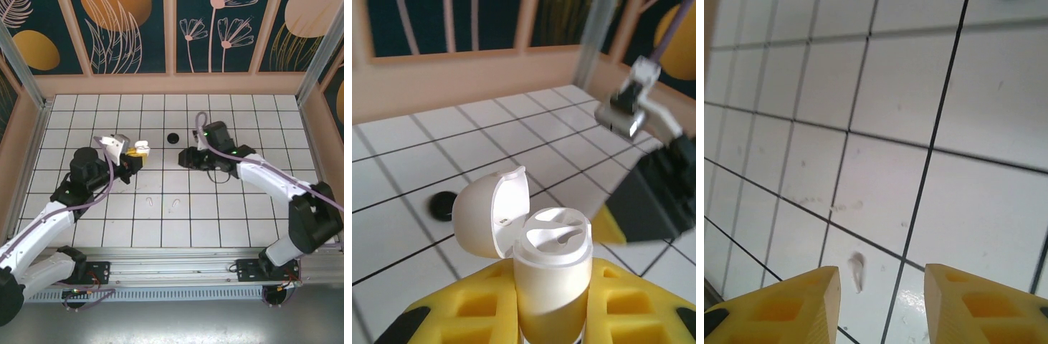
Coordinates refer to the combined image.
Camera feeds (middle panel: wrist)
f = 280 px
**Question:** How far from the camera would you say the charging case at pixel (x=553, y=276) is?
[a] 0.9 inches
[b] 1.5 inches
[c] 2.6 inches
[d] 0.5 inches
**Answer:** [c]

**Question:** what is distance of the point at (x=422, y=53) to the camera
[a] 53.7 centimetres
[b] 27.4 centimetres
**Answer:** [a]

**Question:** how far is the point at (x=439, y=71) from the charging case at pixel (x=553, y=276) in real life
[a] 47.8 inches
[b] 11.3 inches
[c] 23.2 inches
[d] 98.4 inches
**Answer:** [c]

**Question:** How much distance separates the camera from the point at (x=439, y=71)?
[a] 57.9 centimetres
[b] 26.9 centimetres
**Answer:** [a]

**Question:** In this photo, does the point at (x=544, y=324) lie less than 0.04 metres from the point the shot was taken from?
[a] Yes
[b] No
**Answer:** [b]

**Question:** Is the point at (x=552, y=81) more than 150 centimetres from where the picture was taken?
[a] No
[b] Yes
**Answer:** [a]

